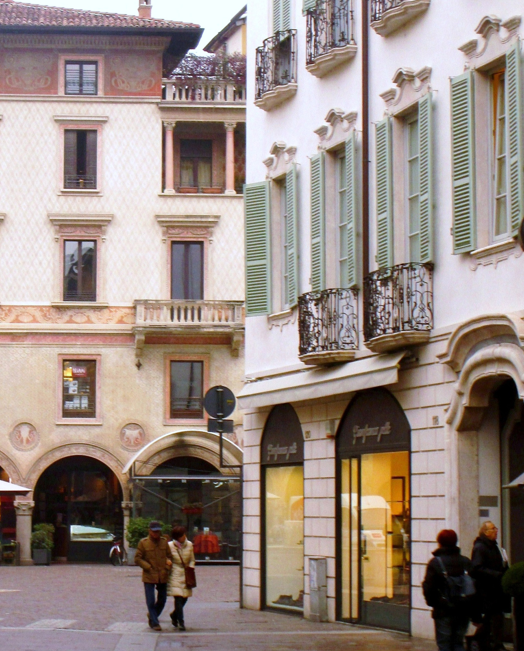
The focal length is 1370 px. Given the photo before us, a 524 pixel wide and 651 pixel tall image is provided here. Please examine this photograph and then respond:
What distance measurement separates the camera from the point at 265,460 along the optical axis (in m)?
23.9

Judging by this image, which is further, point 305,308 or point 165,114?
point 165,114

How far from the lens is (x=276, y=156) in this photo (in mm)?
23487

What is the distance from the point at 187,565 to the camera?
19742mm

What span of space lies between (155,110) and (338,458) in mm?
25988

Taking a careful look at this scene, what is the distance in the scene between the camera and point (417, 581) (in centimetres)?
1806

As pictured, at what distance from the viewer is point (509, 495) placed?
55.9 ft

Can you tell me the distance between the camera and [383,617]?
19.2 metres

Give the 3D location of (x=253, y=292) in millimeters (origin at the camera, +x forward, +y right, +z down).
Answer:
(23718, -142, -570)

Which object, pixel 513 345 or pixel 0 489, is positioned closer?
pixel 513 345

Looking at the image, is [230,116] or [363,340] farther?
[230,116]

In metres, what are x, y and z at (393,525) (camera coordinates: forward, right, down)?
(19.17, 1.84, 2.80)

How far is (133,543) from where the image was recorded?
4084cm

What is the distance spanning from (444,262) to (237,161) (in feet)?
94.4

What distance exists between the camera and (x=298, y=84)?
2278 centimetres

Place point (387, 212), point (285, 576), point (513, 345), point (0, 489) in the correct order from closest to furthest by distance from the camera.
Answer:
point (513, 345), point (387, 212), point (285, 576), point (0, 489)

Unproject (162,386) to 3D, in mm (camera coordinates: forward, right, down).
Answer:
(43941, -3203, 1949)

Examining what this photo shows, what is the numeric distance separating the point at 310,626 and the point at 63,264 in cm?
2578

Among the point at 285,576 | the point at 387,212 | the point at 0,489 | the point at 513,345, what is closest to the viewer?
the point at 513,345

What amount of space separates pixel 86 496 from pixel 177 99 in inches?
524

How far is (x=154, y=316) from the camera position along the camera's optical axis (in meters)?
43.6

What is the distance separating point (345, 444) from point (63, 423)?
24.0 metres

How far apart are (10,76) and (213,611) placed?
25875mm
